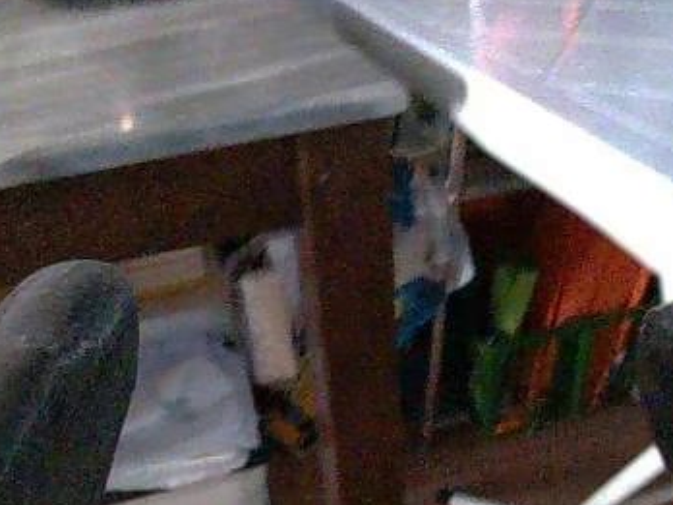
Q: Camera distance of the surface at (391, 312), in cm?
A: 59.4 centimetres
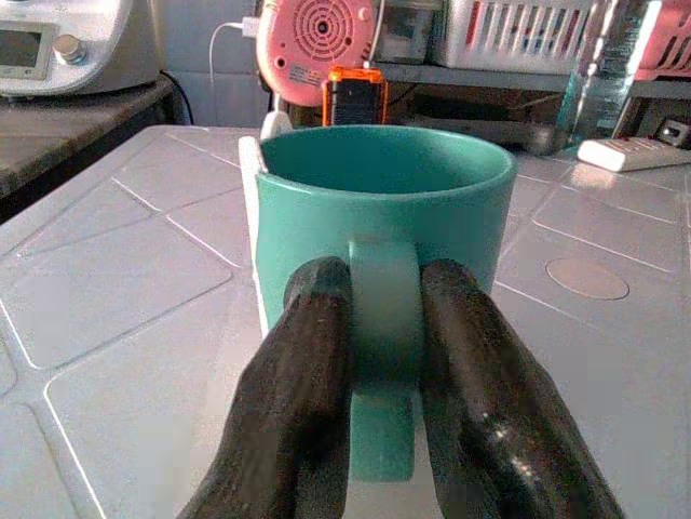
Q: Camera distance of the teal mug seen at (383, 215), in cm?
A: 9.6 centimetres
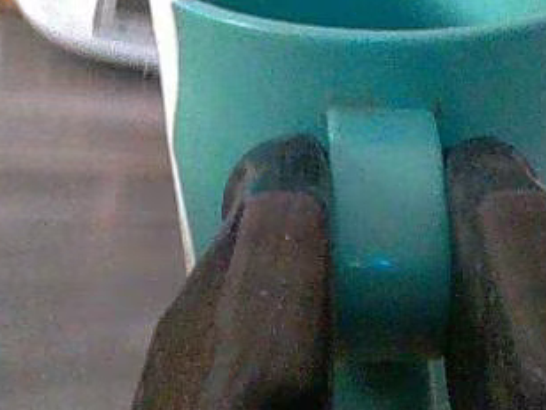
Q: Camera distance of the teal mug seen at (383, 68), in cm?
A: 8.9 centimetres
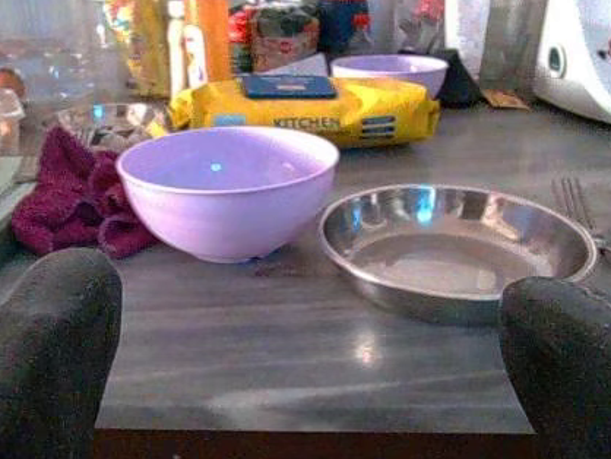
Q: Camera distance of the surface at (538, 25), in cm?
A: 81.7 centimetres
